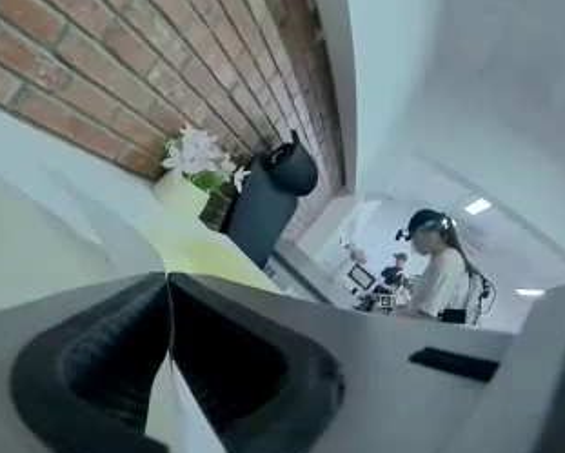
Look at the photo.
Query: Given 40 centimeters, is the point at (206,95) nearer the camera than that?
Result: No
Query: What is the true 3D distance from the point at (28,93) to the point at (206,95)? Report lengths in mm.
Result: 407 millimeters
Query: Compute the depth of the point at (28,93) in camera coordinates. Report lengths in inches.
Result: 9.9 inches
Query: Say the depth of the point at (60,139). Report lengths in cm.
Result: 35.1 centimeters
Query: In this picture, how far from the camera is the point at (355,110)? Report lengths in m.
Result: 1.160 meters
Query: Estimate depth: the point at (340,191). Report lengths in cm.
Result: 265.4 centimeters
